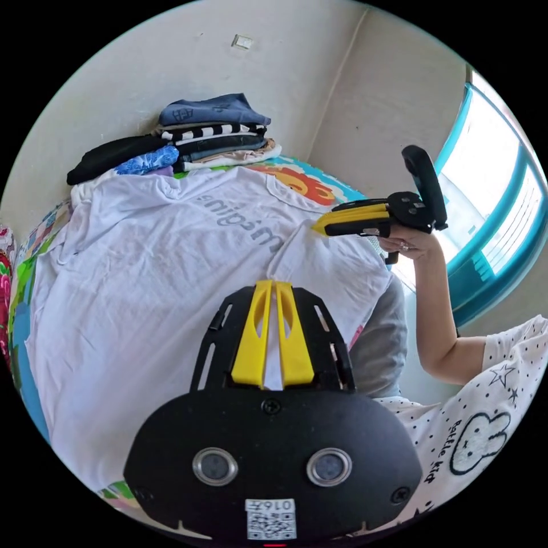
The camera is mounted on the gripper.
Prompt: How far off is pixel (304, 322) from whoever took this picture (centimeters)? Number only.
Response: 8.5

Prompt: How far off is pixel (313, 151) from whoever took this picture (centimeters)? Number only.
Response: 133.7

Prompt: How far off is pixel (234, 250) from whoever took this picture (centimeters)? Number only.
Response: 26.4

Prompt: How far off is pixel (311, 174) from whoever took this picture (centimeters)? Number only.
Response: 63.5

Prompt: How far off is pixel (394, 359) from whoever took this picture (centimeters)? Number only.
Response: 32.0

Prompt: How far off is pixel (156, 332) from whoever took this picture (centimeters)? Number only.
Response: 16.6

